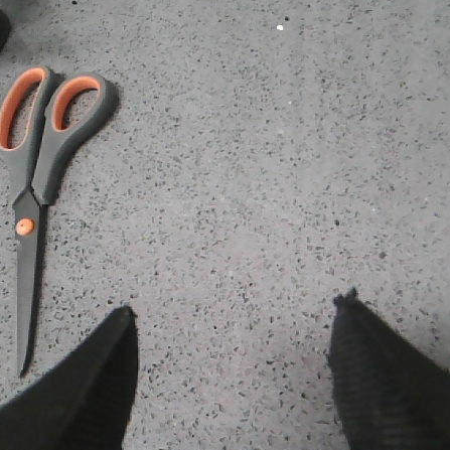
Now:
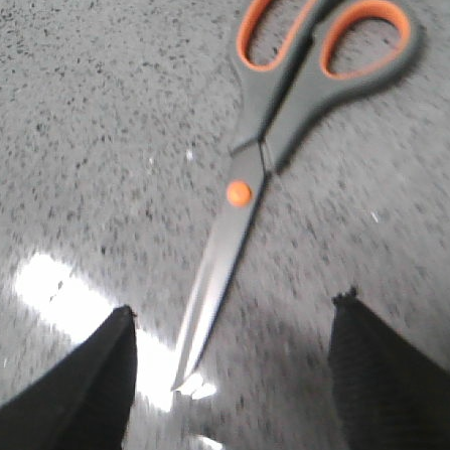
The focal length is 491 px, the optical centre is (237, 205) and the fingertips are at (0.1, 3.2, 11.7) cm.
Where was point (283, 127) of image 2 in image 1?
[42, 174]
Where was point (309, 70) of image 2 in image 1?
[48, 134]
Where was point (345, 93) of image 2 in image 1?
[75, 136]
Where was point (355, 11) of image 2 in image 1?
[66, 90]
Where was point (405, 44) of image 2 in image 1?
[100, 93]
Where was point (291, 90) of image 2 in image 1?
[40, 150]
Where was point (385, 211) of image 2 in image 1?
[128, 190]
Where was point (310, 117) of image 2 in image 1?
[57, 160]
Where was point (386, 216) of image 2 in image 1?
[130, 193]
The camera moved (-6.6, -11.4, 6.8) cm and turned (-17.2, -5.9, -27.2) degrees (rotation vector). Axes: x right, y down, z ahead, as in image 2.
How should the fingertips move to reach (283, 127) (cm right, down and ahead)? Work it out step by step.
In image 1: (42, 174)
Lens distortion: small
Without the rotation = (42, 174) rotated by (17.2, 5.9, 27.2) degrees = (155, -54)
Disparity in y = -54 - 127 = -181 px
Pixels from centre = -54 - 205 = -259 px
Depth = (focal length * move down - pixels from centre * move ahead) / disparity = (491 * (-11.4) - (-259) * 6.8) / (-181) = (-5597.4 - (-1761.2)) / (-181) = -3836.2 / (-181) = 21.2 cm
Right of the camera = (x - centre x) * depth / focal length = (283 - 237) * 21.2 / 491 = 2.0 cm
Down from the camera = (y - centre y) * depth / focal length = (127 - 205) * 21.2 / 491 = -3.4 cm
From the fingertips = (right, down, depth) - fingertips = (2.0, -3.4, 21.2) - (0.1, 3.2, 11.7) = (1.9, -6.6, 9.5) cm
Would the fingertips close on that exact spot? no
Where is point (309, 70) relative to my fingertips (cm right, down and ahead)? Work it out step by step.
In image 1: (48, 134)
Lens distortion: small
Without the rotation = (48, 134) rotated by (17.2, 5.9, 27.2) degrees = (178, -96)
Disparity in y = -96 - 70 = -166 px
Pixels from centre = -96 - 205 = -301 px
Depth = (focal length * move down - pixels from centre * move ahead) / disparity = (491 * (-11.4) - (-301) * 6.8) / (-166) = (-5597.4 - (-2046.8)) / (-166) = -3550.6 / (-166) = 21.4 cm
Right of the camera = (x - centre x) * depth / focal length = (309 - 237) * 21.4 / 491 = 3.1 cm
Down from the camera = (y - centre y) * depth / focal length = (70 - 205) * 21.4 / 491 = -5.9 cm
From the fingertips = (right, down, depth) - fingertips = (3.1, -5.9, 21.4) - (0.1, 3.2, 11.7) = (3.0, -9.1, 9.7) cm
Would the fingertips close on that exact spot? no
